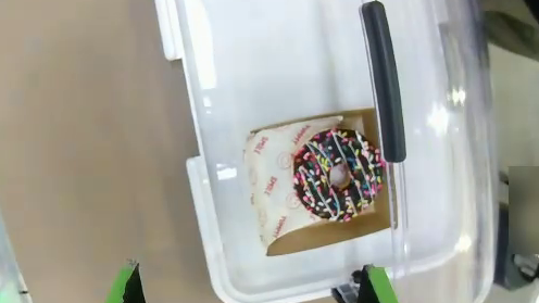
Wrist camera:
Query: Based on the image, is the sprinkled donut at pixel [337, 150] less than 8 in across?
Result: Yep.
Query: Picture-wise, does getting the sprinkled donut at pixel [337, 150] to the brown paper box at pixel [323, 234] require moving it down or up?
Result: Down.
